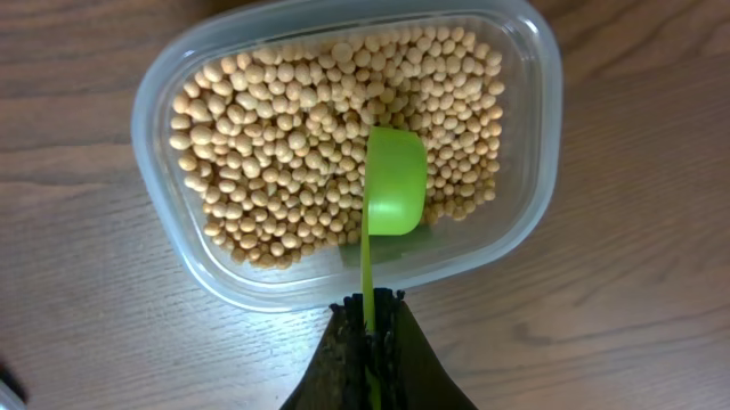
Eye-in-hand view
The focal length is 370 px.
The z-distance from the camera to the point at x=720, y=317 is 34 cm.
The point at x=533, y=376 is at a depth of 32 cm.
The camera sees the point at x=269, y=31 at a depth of 12 cm.
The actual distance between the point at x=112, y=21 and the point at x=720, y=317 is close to 51 cm.
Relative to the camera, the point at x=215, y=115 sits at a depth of 14 cm.
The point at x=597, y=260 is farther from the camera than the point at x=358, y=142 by 12 cm.
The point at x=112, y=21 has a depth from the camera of 17 cm.
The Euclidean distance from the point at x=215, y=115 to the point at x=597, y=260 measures 29 cm.
